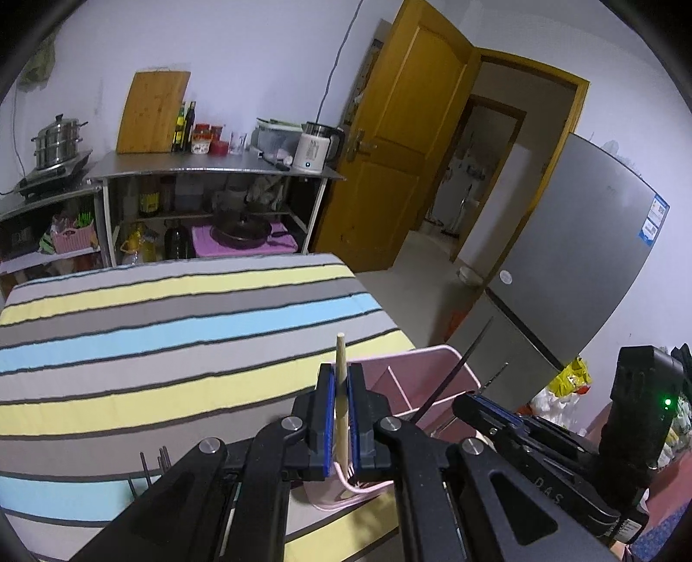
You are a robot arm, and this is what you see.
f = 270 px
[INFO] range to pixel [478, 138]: 2.745 m
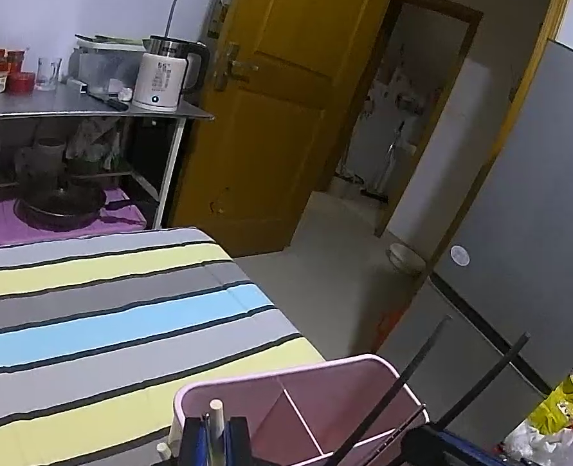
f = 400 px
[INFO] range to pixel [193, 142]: 1.418 m
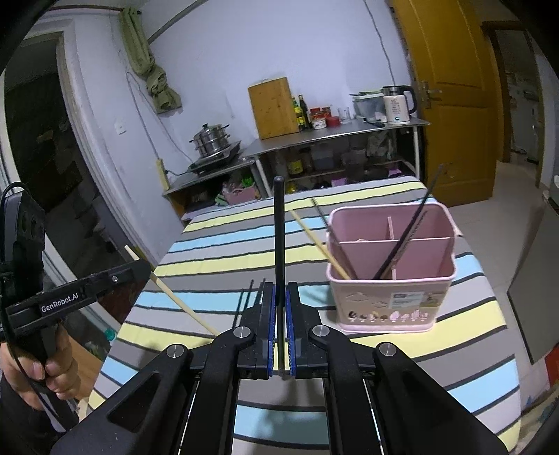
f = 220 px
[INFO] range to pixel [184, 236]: 0.660 m
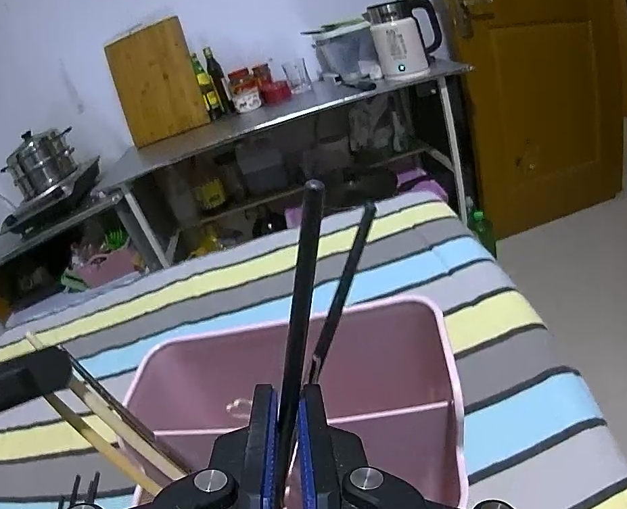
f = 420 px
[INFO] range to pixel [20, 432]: 0.367 m
